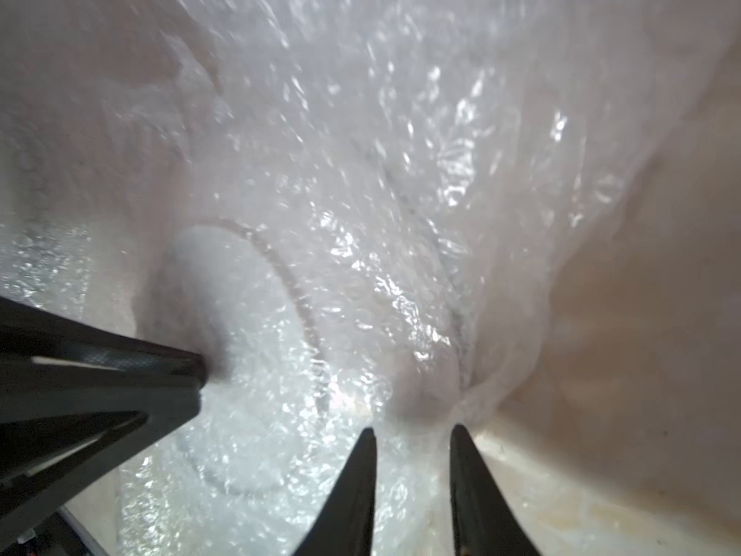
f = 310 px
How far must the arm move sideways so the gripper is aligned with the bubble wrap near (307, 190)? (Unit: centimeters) left: 3.5 cm
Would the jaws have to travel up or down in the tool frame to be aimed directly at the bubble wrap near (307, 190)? up
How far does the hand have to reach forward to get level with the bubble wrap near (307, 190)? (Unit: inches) 1.9 in
